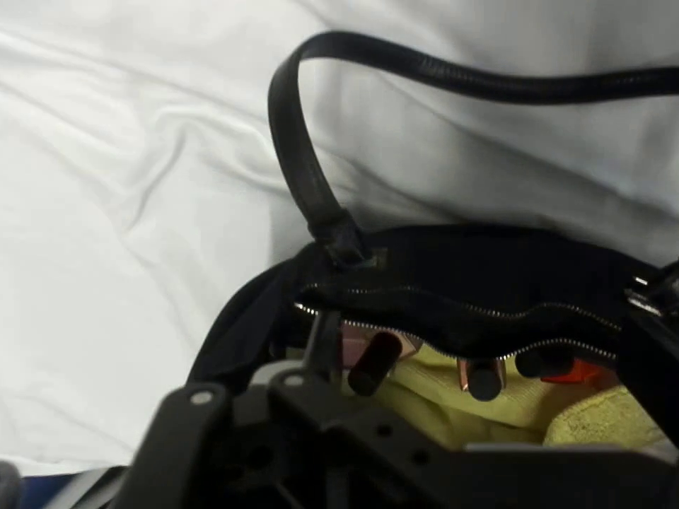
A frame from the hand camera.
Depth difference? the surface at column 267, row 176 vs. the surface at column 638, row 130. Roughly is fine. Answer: 0.06 meters
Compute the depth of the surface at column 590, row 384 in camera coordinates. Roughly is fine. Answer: 0.29 meters
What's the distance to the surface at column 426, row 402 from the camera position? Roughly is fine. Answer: 0.34 meters
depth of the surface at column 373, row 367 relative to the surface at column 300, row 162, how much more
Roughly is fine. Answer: 0.08 meters
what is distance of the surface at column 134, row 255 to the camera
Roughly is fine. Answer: 0.38 meters
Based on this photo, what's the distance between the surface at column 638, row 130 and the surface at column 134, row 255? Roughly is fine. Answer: 0.33 meters
